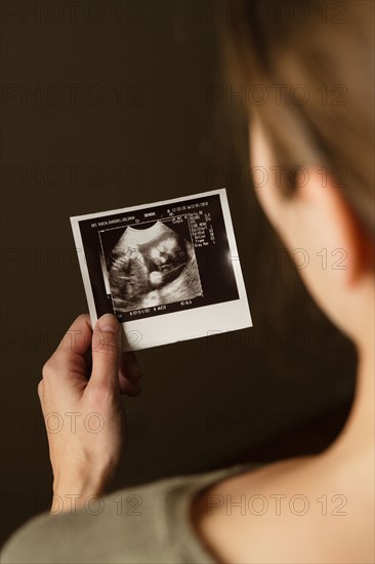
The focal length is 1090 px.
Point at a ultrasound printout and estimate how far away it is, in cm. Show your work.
Location: (163, 269)
Opposite edges: (77, 250), (241, 281)
Apparent size = √((241 - 77)² + (281 - 250)²) = 167 px
Real size ≈ 11.6 cm
Distance = focal length · real size / apparent size = 1090 · 11.6 / 167 = 75.7 cm
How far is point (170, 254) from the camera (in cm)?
75.6
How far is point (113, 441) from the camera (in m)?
0.684
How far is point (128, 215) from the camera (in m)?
0.759
